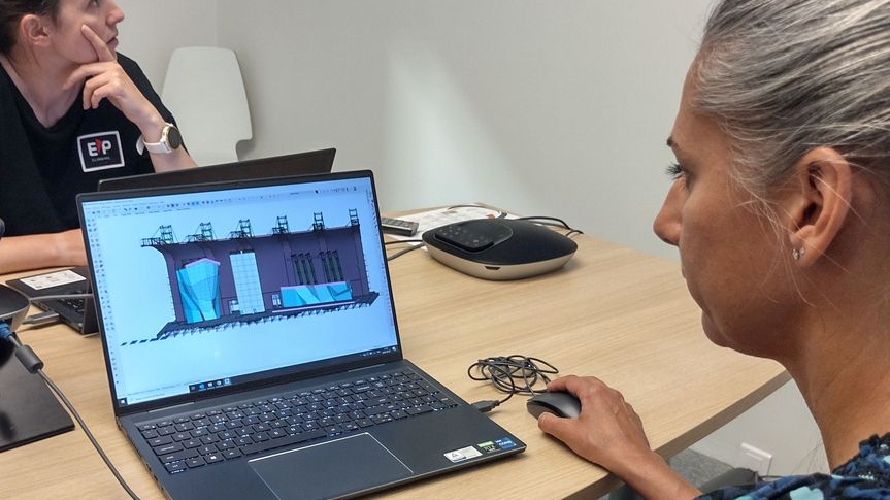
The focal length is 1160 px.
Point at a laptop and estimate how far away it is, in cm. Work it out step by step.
Pixel: (267, 350)
Edges: (86, 194), (416, 479)
Span in pixels = sqrt((416 - 86)**2 + (479 - 194)**2) = 436 px
Real span ~ 46.0 cm
Distance = focal length * real span / span in pixels = 1160 * 46.0 / 436 = 122.4 cm
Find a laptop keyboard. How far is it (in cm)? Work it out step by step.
Pixel: (290, 420)
Edges: (149, 444), (438, 391)
Span in pixels = sqrt((438 - 149)**2 + (444 - 391)**2) = 294 px
Real span ~ 30.2 cm
Distance = focal length * real span / span in pixels = 1160 * 30.2 / 294 = 119.2 cm
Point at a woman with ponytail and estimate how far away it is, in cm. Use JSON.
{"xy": [30, 93], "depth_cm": 190.9}
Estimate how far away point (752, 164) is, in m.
0.93
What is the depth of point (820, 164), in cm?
88.0
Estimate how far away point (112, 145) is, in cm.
202.3
